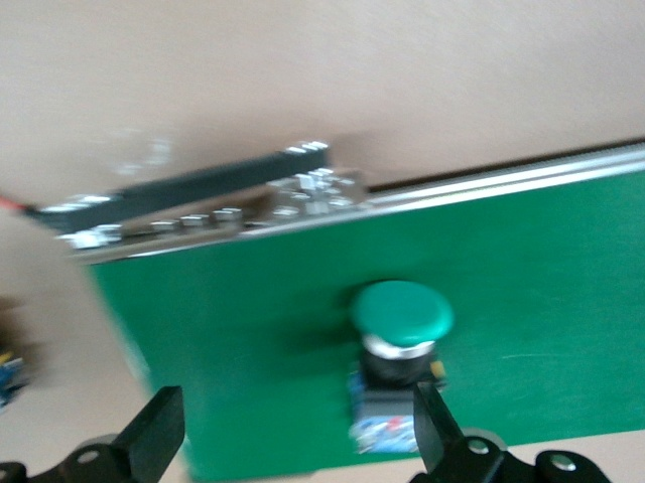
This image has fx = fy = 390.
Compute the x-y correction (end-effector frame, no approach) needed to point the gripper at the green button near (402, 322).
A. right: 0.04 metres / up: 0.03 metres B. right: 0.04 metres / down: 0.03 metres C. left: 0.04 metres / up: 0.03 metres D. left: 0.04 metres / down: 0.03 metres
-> A
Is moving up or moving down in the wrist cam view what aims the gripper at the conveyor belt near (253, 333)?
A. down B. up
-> B
